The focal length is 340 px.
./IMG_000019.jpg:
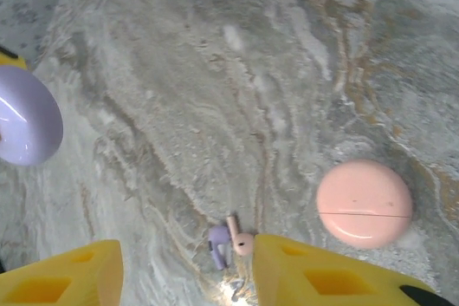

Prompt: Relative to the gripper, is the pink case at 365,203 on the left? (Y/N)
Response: N

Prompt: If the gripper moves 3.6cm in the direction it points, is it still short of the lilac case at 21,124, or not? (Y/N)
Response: Y

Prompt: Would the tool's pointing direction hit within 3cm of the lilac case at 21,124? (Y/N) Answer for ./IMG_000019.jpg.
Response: N

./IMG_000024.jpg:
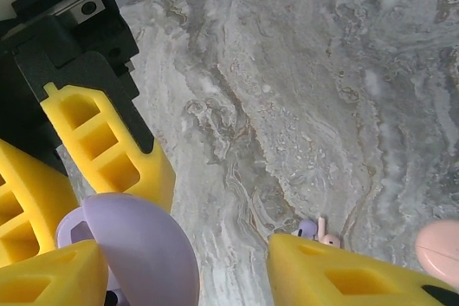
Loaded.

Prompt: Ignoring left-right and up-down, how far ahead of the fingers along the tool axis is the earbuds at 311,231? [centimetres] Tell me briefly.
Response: Around 17.1cm forward.

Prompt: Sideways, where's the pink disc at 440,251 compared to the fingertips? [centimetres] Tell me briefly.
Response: Around 19.4cm to the right.

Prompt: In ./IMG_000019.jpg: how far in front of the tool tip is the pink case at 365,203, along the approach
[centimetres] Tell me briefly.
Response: Around 7.8cm to go.

